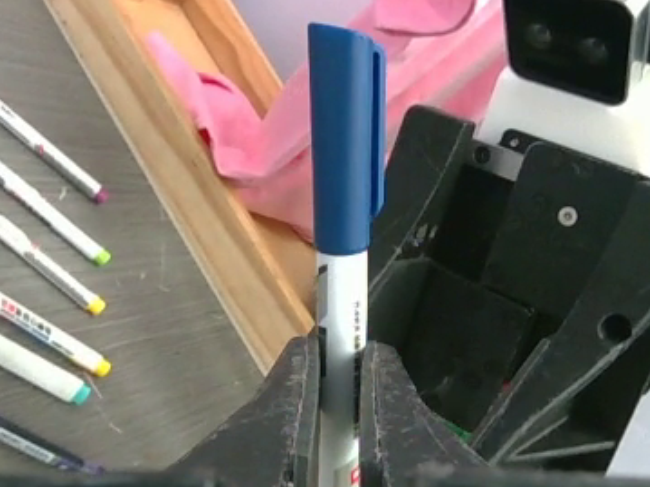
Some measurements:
What would a ruler say the blue cap at x=346, y=58 is, lengthwise? Use centimeters. No need to be exact.
~4 centimetres
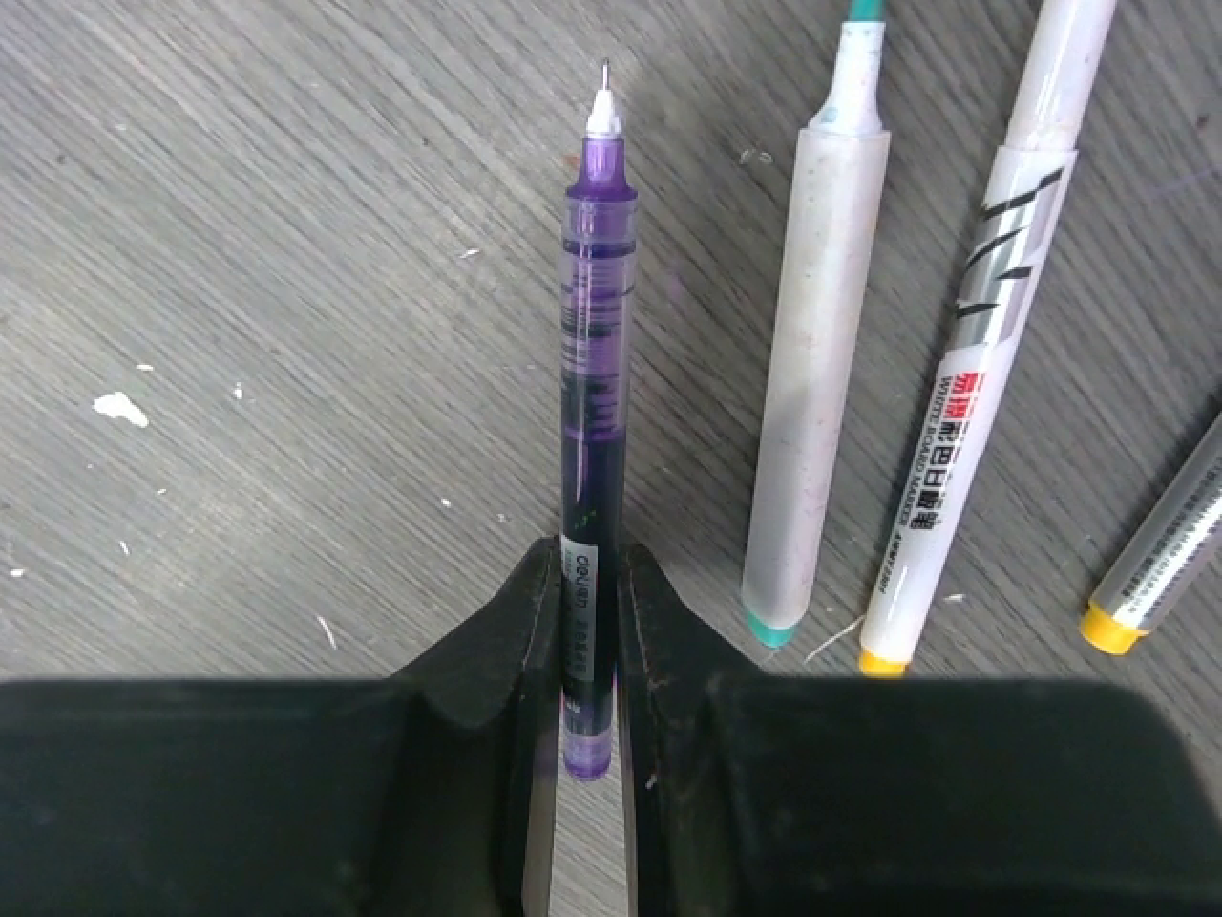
What would a ruler say the purple pen at x=600, y=205 is, lengthwise? Use centimeters. No need to be exact.
~12 centimetres
